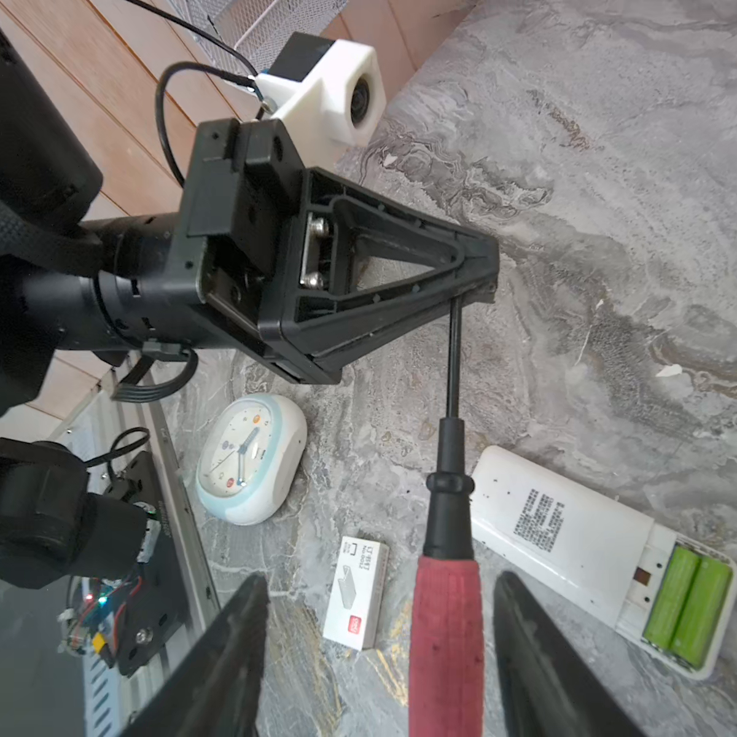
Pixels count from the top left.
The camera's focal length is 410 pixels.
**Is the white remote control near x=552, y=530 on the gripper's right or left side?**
Right!

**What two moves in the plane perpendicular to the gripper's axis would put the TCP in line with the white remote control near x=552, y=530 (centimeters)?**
It's 10 centimeters right and 9 centimeters down in the gripper's frame.

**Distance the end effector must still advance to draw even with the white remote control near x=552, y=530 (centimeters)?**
10 centimeters more.

